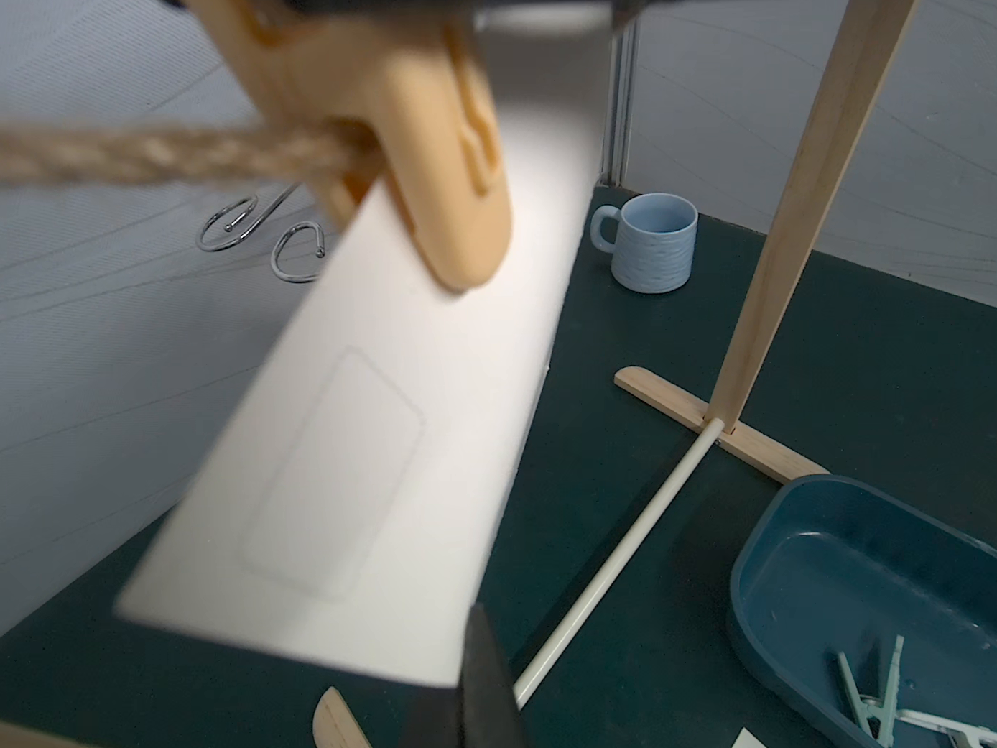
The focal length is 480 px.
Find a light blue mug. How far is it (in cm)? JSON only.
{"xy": [661, 267], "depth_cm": 61.0}
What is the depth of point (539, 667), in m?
0.367
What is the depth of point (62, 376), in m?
0.386
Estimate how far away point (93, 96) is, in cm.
33.1
